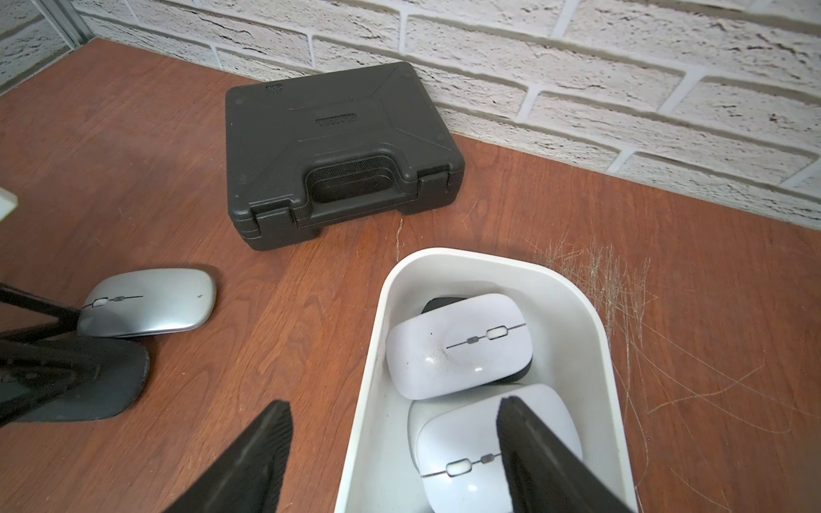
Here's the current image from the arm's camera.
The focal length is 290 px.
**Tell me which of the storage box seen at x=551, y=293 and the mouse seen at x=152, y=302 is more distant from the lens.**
mouse

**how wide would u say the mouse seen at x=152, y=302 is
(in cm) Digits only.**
6.6

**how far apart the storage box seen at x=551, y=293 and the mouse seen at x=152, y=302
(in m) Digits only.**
0.365

